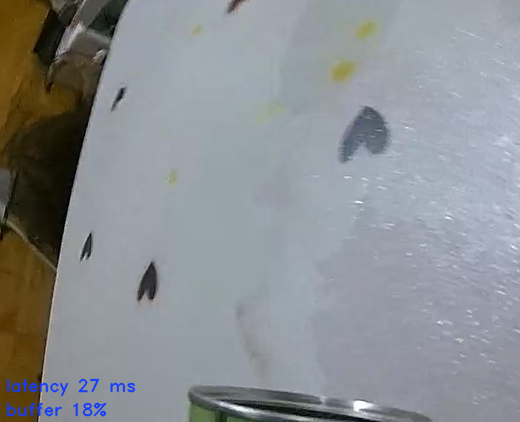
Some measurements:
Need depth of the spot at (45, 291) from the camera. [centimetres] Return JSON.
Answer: {"result_cm": 109.3}
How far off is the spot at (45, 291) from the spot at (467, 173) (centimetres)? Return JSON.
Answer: {"result_cm": 107.8}
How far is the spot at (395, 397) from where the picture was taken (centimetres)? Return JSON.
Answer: {"result_cm": 17.4}
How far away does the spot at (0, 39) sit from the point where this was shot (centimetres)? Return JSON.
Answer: {"result_cm": 121.9}
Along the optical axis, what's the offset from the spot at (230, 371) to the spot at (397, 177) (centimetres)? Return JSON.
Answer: {"result_cm": -4.3}
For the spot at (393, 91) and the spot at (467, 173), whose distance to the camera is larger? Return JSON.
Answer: {"result": "spot at (393, 91)"}
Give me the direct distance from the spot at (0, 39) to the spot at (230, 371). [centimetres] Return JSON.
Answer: {"result_cm": 129.4}
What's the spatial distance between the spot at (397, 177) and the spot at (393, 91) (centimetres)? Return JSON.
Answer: {"result_cm": 4.5}
